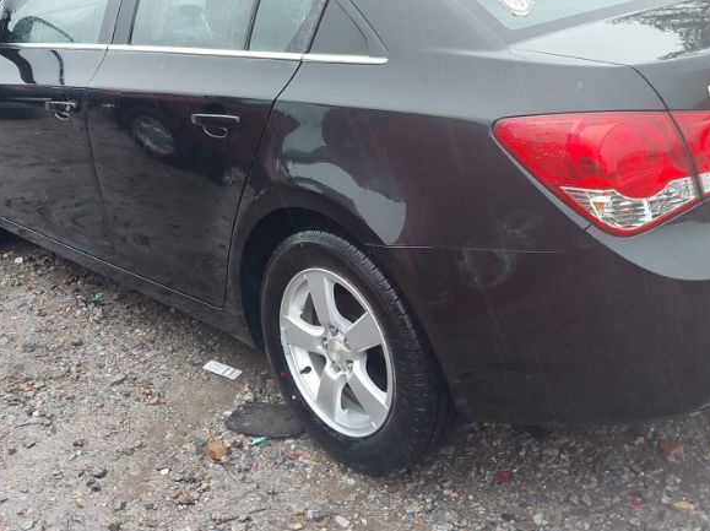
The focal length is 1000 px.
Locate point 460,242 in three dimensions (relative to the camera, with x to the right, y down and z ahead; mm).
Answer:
(254, -57, 2408)

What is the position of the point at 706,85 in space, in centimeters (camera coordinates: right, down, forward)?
(79, -41, 222)

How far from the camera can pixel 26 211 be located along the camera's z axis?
171 inches

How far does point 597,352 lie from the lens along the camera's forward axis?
233cm

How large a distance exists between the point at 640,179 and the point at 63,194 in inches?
100

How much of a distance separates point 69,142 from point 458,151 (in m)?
1.97

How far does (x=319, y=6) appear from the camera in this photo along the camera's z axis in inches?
111

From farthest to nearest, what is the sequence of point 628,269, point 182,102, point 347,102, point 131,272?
point 131,272
point 182,102
point 347,102
point 628,269

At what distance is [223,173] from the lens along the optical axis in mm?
3052

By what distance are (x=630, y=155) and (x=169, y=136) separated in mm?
1620

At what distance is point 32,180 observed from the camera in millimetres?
4178

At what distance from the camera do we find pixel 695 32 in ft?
8.00

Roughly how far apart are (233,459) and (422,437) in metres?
0.74

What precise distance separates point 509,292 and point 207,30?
1.43 meters

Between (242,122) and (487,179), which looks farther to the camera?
(242,122)

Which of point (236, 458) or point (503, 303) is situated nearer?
point (503, 303)

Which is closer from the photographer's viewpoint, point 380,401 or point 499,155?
point 499,155

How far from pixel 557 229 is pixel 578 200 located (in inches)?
3.2

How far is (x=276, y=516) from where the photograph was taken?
2.90 meters

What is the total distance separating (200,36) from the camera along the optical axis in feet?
10.5

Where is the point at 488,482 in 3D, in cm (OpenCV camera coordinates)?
(39, 62, 294)

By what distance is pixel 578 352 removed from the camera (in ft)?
7.73

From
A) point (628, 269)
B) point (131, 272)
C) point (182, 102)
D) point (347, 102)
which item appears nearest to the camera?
point (628, 269)
